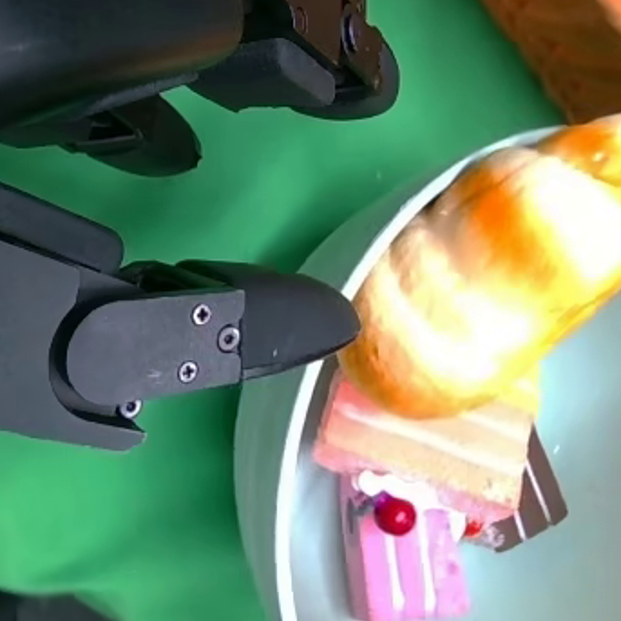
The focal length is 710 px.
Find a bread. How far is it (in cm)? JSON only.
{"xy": [544, 227], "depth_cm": 16.0}
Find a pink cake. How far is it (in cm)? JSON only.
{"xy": [406, 578], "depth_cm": 23.2}
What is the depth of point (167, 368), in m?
0.121
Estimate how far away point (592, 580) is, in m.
0.267
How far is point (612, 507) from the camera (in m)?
0.275
